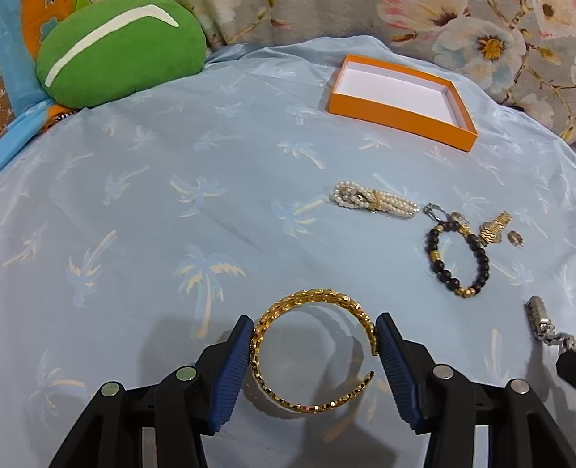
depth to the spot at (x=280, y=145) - 26 centimetres
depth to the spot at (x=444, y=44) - 41 centimetres
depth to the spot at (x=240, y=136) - 27 centimetres
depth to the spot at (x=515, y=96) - 43 centimetres
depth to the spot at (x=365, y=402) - 11 centimetres
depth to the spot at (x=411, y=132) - 32 centimetres
